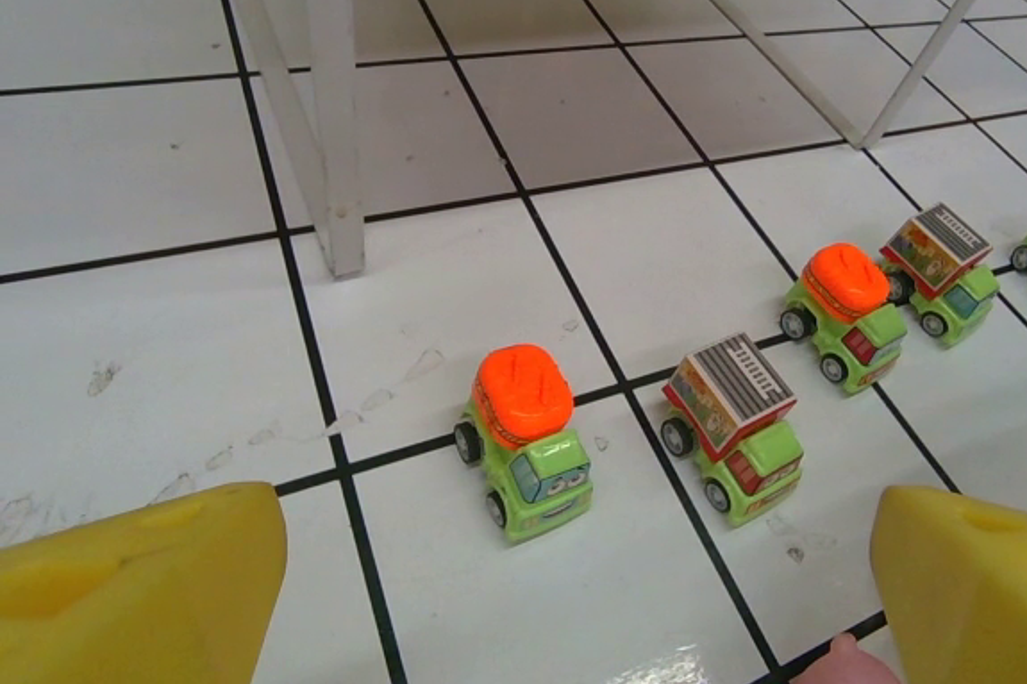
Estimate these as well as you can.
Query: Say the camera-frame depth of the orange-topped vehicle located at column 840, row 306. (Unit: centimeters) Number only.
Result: 26.5
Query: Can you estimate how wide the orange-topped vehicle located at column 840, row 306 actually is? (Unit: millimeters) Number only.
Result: 49
